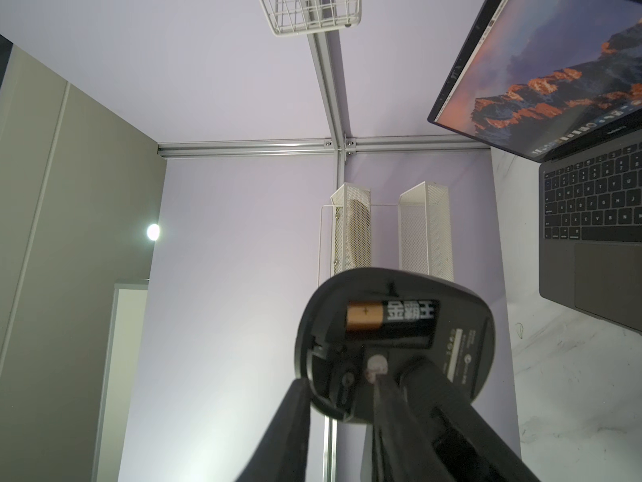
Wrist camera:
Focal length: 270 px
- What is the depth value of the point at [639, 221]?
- 10.5 inches
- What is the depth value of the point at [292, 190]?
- 30.3 inches
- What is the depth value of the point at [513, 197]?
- 21.3 inches
